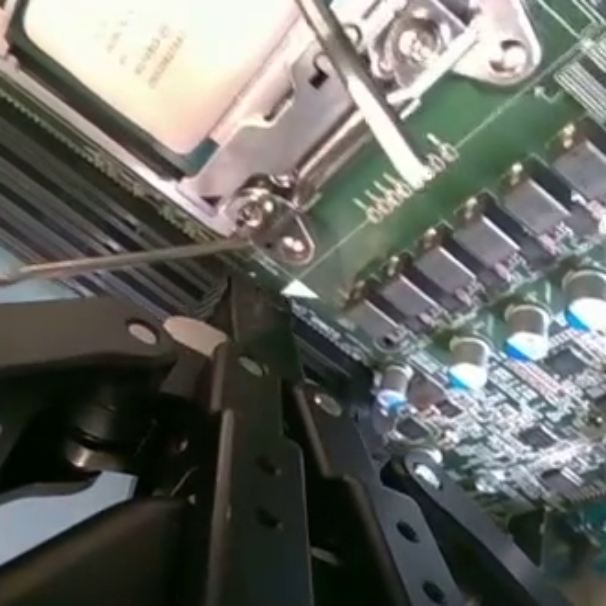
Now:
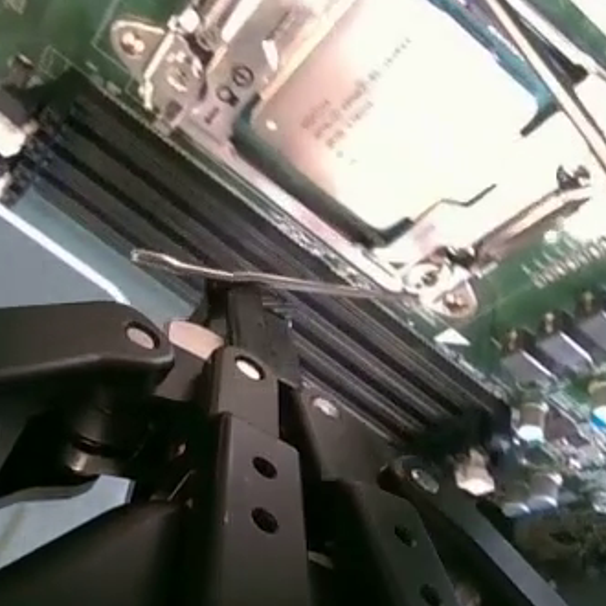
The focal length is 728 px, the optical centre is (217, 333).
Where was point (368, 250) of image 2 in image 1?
[178, 182]
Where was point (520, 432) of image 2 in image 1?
[381, 399]
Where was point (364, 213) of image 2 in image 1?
[163, 136]
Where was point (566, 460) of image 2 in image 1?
[442, 432]
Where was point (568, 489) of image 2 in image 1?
[449, 467]
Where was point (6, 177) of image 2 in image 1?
out of view
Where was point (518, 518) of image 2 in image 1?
hidden
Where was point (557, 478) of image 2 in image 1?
[436, 454]
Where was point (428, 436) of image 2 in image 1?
hidden
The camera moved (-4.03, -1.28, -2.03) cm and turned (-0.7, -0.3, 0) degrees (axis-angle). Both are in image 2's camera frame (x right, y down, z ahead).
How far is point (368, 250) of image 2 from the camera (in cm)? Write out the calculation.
Match in image 1: (178, 182)
Lens distortion: small
Without the rotation = (178, 182) rotated by (0.7, 0.3, 0) degrees = (182, 173)
Shift in x = 182 - 368 = -186 px
Pixels from centre = 182 - 217 = -35 px
Depth = (focal length * move right - pixels from centre * move ahead) / shift = (728 * (-4.03) - (-35) * (-2.03)) / (-186) = (-2933.84 - 71.05) / (-186) = -3004.89 / (-186) = 16.2 cm
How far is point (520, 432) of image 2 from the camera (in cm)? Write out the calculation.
Match in image 1: (381, 399)
Lens distortion: small
Without the rotation = (381, 399) rotated by (0.7, 0.3, 0) degrees = (385, 390)
Shift in x = 385 - 520 = -135 px
Pixels from centre = 385 - 217 = 168 px
Depth = (focal length * move right - pixels from centre * move ahead) / shift = (728 * (-4.03) - 168 * (-2.03)) / (-135) = (-2933.84 - (-341.04)) / (-135) = -2592.8 / (-135) = 19.2 cm
